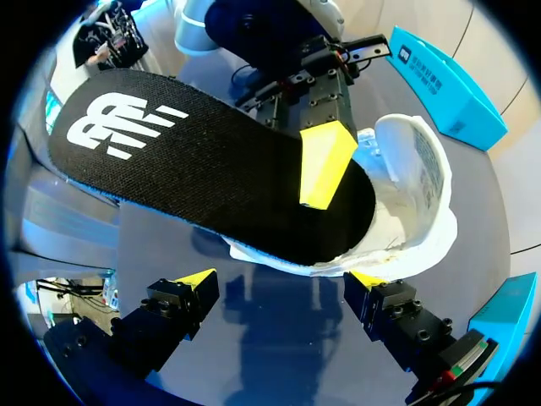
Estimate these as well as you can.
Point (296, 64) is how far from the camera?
9.3 cm
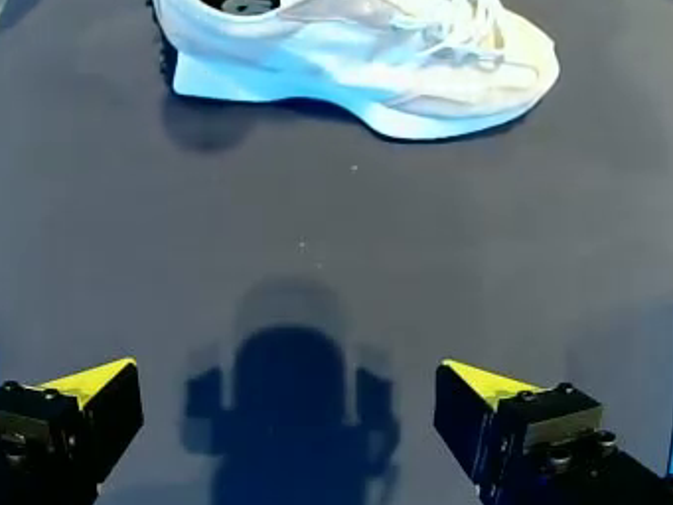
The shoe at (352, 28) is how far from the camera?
20.4 cm
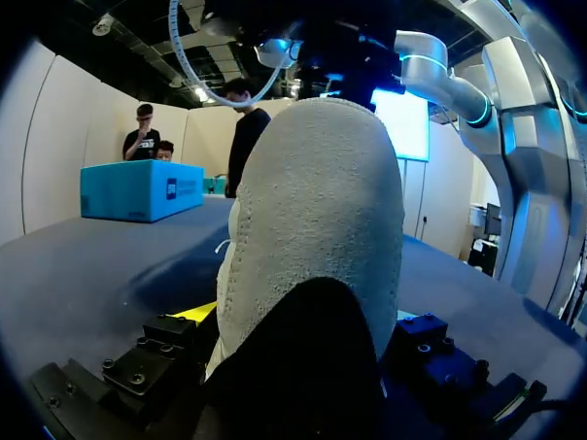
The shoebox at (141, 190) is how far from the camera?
36.3 cm
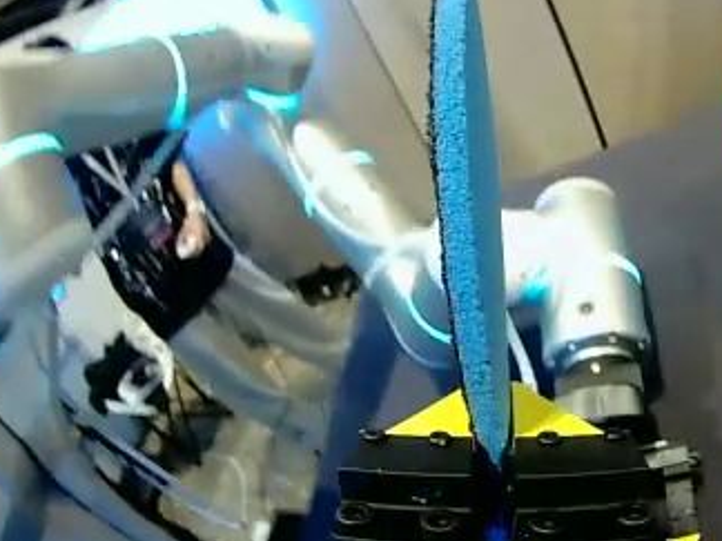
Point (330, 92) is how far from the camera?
192.2 cm
